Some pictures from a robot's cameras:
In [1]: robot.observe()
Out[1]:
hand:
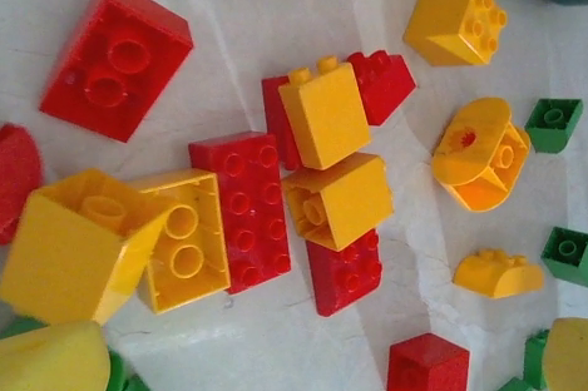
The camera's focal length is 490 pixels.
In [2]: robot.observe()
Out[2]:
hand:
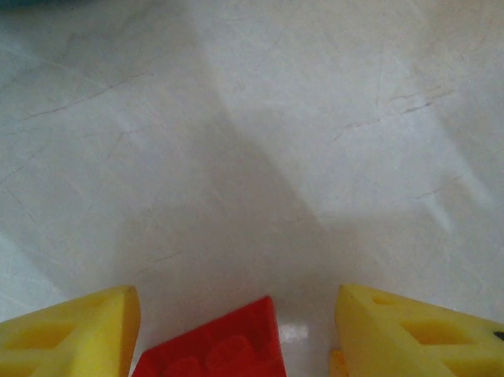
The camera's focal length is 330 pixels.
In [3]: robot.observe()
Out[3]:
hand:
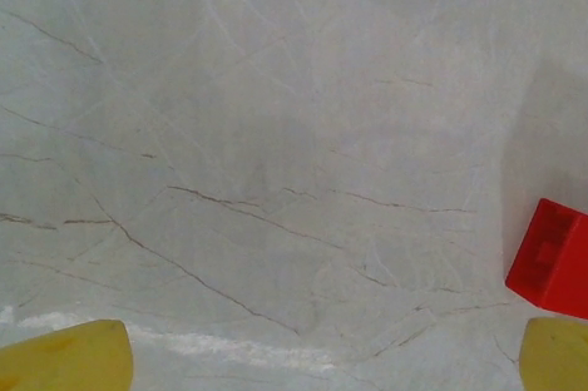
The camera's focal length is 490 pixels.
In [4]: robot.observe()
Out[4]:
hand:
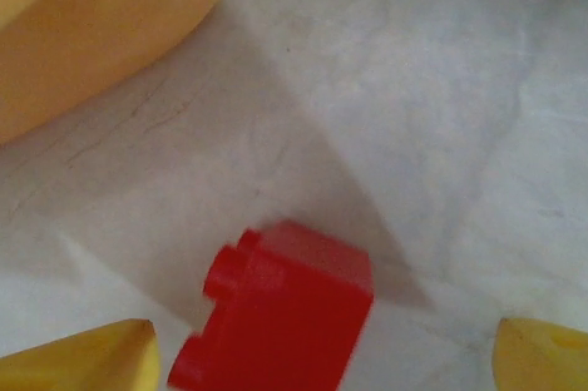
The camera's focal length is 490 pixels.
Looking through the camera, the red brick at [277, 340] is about 2.8 inches away.
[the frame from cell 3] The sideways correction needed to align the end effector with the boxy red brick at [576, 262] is 3.0 inches to the right.
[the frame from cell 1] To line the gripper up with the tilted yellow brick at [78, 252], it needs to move 2.8 inches to the left.
